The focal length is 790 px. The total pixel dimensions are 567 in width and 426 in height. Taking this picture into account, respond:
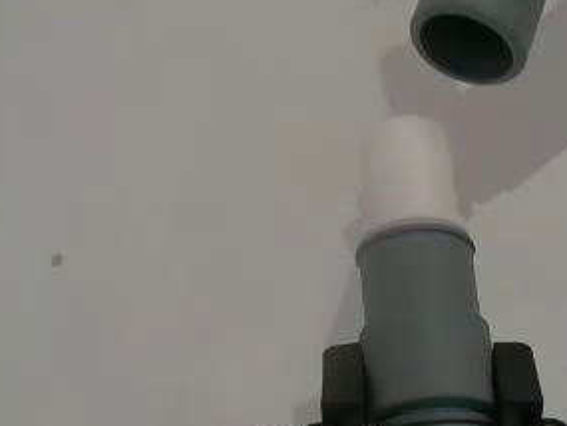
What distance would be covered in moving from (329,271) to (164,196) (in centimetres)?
8.6

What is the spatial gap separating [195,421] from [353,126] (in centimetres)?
14.0

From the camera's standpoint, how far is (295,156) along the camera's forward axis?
0.343 metres

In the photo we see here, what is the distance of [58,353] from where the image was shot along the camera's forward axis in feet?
1.084

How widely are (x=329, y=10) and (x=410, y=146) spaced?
214 mm

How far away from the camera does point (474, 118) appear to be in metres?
0.331

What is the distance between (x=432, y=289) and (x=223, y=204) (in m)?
0.186

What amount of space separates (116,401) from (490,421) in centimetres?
19.4

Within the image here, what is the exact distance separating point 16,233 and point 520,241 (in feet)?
0.724

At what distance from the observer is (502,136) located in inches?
12.73

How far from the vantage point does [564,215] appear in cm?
29.9

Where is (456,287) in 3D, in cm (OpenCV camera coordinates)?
(3.7, 1.6, 16.5)

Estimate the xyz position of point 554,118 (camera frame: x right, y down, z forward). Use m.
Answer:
(0.113, -0.040, 0.320)

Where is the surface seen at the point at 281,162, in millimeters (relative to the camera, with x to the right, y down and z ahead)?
(0, -21, 343)

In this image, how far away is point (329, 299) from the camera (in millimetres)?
303

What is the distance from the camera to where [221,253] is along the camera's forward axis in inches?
12.91

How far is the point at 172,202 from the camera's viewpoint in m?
0.349

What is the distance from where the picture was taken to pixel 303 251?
12.48 inches
